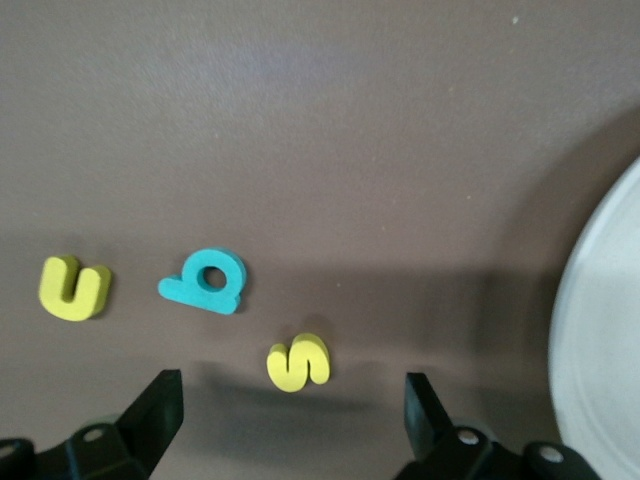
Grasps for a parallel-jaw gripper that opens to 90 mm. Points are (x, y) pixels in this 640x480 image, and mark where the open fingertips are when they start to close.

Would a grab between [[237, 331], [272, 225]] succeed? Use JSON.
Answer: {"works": false, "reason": "slips"}

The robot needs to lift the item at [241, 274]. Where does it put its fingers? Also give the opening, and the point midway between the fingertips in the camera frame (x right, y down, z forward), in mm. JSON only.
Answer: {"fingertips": [[195, 327], [221, 219]], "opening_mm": 47, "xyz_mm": [-47, 14, 158]}

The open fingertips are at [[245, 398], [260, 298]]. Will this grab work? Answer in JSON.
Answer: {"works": false, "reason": "slips"}

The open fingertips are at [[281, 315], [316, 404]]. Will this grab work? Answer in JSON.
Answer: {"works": true}

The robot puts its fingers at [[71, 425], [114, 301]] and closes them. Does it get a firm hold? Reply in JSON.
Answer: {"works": false, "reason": "finger_hits_object"}

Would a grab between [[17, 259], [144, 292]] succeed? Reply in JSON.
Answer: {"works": true}

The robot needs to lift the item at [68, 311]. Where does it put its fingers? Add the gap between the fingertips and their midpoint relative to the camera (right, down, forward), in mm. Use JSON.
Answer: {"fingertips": [[26, 271], [131, 303]], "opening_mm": 47, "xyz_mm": [-102, 19, 161]}

